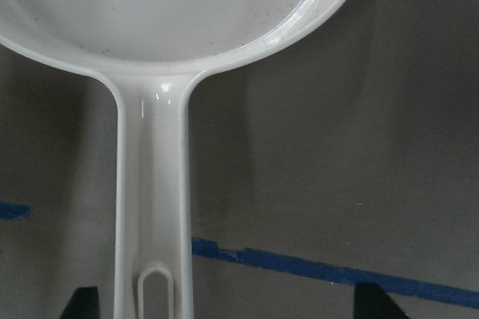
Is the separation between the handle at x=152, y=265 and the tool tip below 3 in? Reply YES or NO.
YES

